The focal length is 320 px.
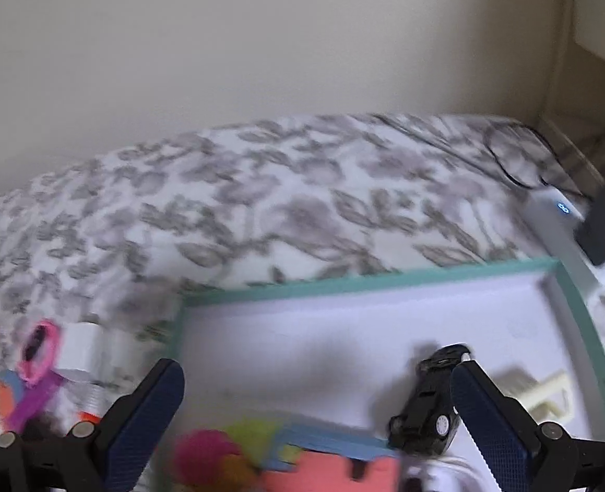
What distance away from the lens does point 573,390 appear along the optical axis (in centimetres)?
15.0

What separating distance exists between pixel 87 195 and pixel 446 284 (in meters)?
0.457

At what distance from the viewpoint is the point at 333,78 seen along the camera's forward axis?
1.334 ft

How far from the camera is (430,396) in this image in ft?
0.498

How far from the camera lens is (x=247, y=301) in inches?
8.53

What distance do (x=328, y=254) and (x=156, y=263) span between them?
15.6cm

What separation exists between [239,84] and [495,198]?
1.177 feet

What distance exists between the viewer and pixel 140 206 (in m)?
0.338

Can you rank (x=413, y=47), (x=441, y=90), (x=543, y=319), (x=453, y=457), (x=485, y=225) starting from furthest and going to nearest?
(x=441, y=90) → (x=413, y=47) → (x=485, y=225) → (x=543, y=319) → (x=453, y=457)

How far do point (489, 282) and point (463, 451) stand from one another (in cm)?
12.3

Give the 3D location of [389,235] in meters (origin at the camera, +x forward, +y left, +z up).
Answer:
(0.265, -0.073, 0.009)

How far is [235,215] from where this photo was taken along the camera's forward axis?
0.302m

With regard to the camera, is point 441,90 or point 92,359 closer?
point 92,359

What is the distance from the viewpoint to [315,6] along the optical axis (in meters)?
0.336

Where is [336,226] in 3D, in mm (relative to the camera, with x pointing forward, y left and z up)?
(277, -29, 17)

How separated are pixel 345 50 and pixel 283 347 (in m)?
0.384

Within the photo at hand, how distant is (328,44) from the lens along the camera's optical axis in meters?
0.374

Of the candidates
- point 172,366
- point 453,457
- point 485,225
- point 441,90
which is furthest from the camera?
point 441,90

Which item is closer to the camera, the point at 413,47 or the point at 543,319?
the point at 543,319

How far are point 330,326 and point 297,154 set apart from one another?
22.0 centimetres

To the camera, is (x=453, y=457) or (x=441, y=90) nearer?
(x=453, y=457)

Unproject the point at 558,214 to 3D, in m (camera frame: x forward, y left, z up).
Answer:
(0.226, -0.233, 0.034)

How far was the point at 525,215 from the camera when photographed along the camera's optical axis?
10.19 inches
